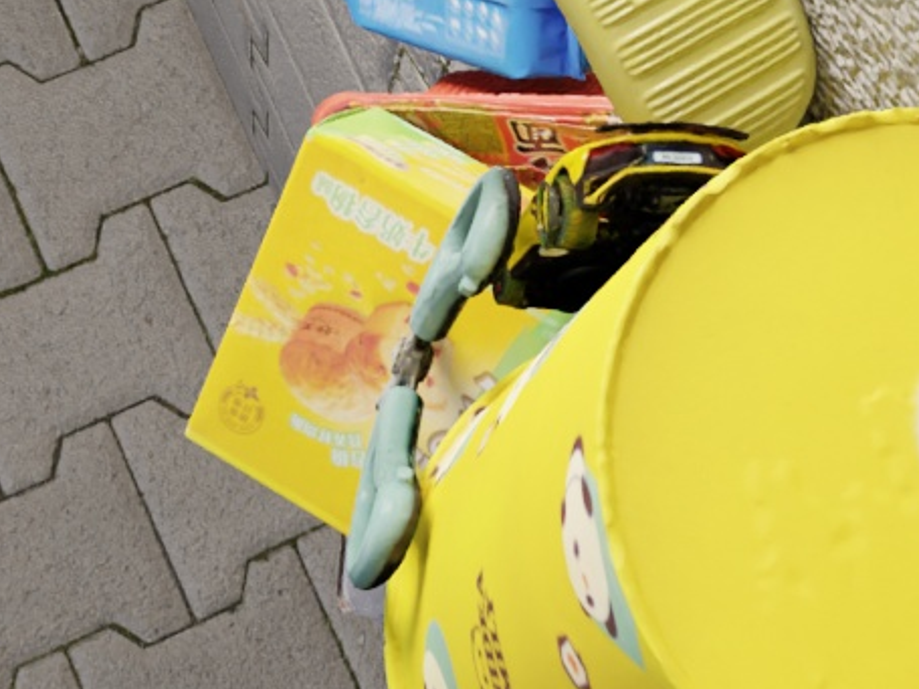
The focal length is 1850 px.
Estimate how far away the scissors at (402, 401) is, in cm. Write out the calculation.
Edge pixels: (498, 168), (356, 586)
Real size across the line of sight ≈ 15.6 cm
Size in the image = √((498 - 356)² + (586 - 168)²) = 441 px
Depth = focal length · real size / size in the image = 1850 · 15.6 / 441 = 65.4 cm
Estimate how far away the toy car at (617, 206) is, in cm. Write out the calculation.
Edge pixels: (498, 302), (688, 124)
Real size across the line of sight ≈ 9.1 cm
Size in the image = √((688 - 498)² + (302 - 124)²) = 260 px
Depth = focal length · real size / size in the image = 1850 · 9.1 / 260 = 64.8 cm
